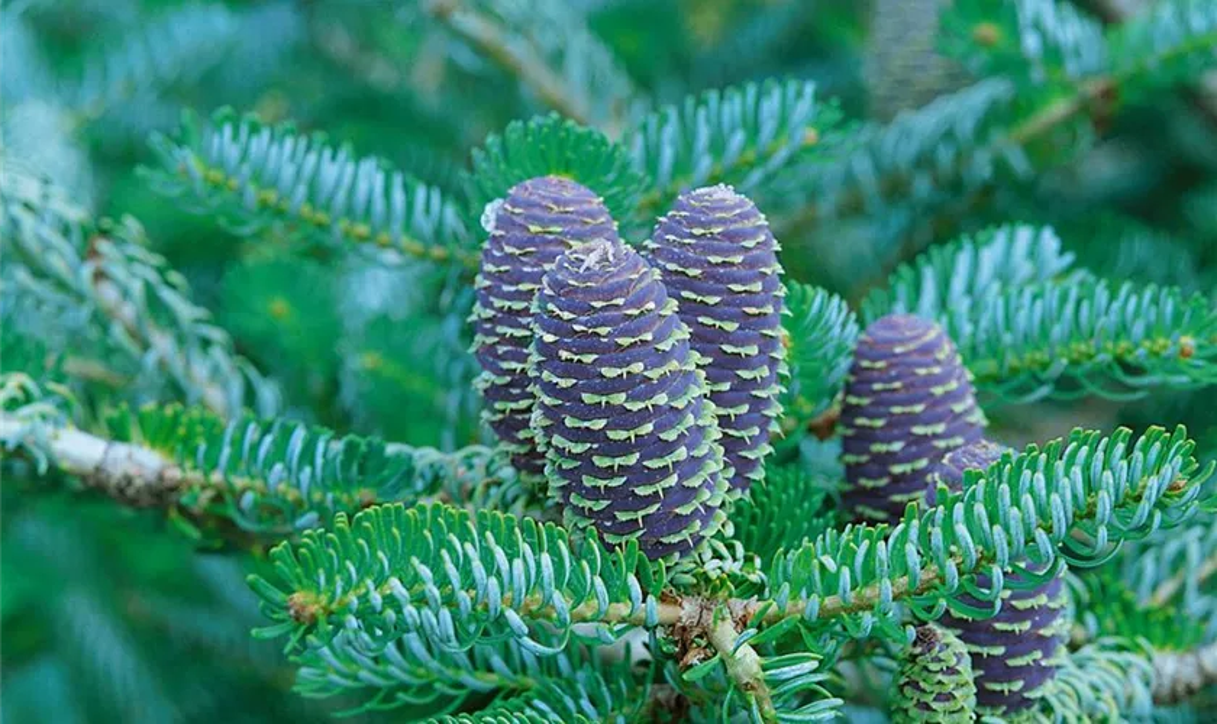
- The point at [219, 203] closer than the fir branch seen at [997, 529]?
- no
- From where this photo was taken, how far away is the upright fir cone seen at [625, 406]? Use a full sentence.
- The upright fir cone seen at [625, 406] sits 32.7 centimeters from the camera.
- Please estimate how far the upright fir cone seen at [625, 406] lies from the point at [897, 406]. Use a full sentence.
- A string stretched from the upright fir cone seen at [625, 406] to the point at [897, 406] would measure 7.5 centimeters.
